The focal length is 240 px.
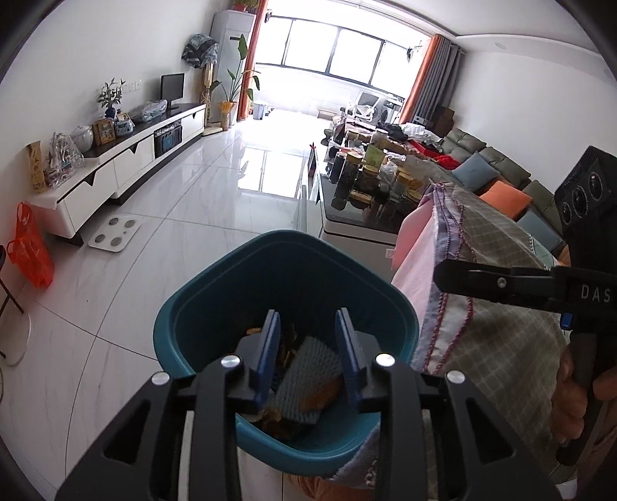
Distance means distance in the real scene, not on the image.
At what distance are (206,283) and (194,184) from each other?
5.260ft

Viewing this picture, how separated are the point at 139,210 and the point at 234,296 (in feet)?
4.58

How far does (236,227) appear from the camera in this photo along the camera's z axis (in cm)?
127.6

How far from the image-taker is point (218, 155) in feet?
6.44

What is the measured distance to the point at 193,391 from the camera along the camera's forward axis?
0.07 metres

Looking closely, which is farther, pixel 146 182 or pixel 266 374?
pixel 146 182

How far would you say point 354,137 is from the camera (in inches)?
65.33

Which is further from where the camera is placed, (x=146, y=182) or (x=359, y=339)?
(x=146, y=182)

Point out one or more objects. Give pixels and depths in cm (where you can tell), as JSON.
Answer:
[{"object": "checked cloth", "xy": [498, 247], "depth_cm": 24.2}, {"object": "sofa", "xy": [498, 162], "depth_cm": 165.0}, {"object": "orange bag", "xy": [31, 251]}, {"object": "bathroom scale", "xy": [115, 233], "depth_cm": 99.2}, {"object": "white TV cabinet", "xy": [127, 162], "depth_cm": 109.1}, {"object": "teal trash bin", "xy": [216, 308], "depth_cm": 22.6}]

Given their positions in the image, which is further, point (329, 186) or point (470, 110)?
point (470, 110)

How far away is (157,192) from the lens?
134.8 centimetres

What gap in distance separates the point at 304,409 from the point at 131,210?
1.50 meters

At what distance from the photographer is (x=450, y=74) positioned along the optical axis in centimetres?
233.2

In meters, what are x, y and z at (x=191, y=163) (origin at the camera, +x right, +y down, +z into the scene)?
(-1.016, -0.800, 1.747)

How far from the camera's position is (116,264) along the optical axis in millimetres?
865

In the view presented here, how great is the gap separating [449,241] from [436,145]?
9.273 feet

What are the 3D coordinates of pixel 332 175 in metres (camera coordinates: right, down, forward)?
(0.116, -0.417, 1.170)

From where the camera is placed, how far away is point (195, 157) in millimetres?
1843
